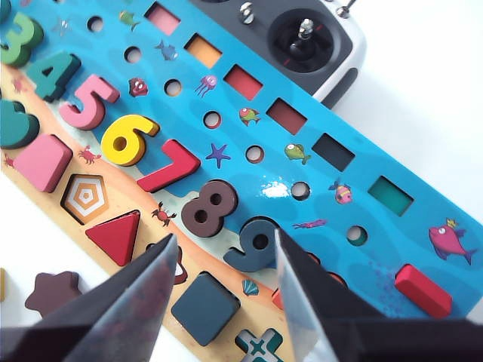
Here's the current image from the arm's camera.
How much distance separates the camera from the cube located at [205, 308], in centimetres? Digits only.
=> 21.8
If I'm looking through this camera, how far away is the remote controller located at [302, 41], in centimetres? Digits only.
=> 25.7
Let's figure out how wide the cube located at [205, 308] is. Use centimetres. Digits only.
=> 3.3
